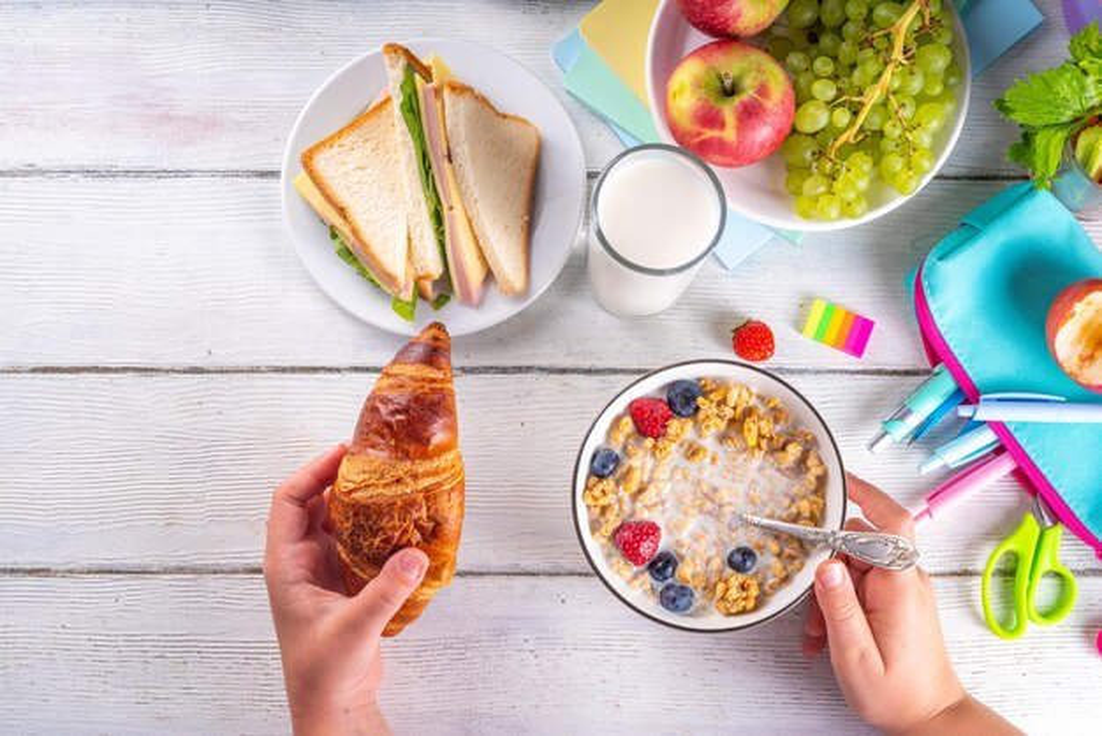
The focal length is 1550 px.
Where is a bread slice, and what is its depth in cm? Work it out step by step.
Location: (412, 169)
Edge pixels: (396, 44), (428, 280)
Size in pixels = sqrt((428 - 396)^2 + (280 - 44)^2) = 238 px
Actual size: about 13.4 cm
Distance from the camera = focal length * actual size / size in pixels = 1550 * 13.4 / 238 = 87.3 cm
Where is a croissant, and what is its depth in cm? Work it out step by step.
Location: (404, 474)
Edge pixels: (386, 632), (428, 326)
Size in pixels = sqrt((428 - 386)^2 + (632 - 326)^2) = 309 px
Actual size: about 16.5 cm
Distance from the camera = focal length * actual size / size in pixels = 1550 * 16.5 / 309 = 82.8 cm
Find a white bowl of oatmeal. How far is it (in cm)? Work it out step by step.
Location: (699, 495)
Edge pixels: (643, 615), (770, 375)
Size in pixels = sqrt((770 - 643)^2 + (615 - 375)^2) = 272 px
Actual size: about 15.4 cm
Distance from the camera = focal length * actual size / size in pixels = 1550 * 15.4 / 272 = 87.8 cm
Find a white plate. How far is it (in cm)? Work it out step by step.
Location: (544, 208)
Edge pixels: (284, 215), (583, 159)
Size in pixels = sqrt((583 - 284)^2 + (215 - 159)^2) = 304 px
Actual size: about 17.5 cm
Distance from the camera = focal length * actual size / size in pixels = 1550 * 17.5 / 304 = 89.2 cm
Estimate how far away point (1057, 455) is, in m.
0.884
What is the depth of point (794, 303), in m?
0.918
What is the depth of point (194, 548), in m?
0.922
